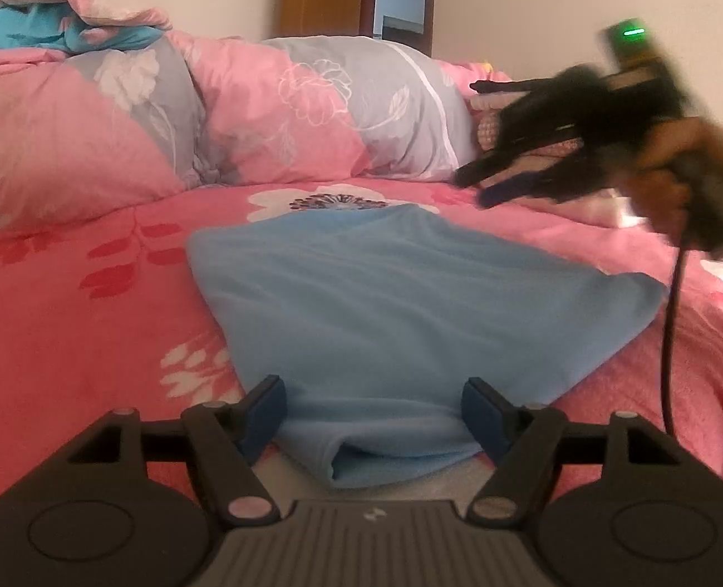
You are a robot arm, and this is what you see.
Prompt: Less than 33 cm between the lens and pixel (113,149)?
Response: No.

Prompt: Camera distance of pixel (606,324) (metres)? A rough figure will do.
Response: 0.20 m.

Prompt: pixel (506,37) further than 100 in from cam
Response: No.

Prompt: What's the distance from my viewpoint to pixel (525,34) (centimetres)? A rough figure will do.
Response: 148 cm.

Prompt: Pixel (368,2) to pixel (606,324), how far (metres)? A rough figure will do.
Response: 3.06 m.

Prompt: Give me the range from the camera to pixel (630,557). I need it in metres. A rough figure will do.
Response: 0.04 m.

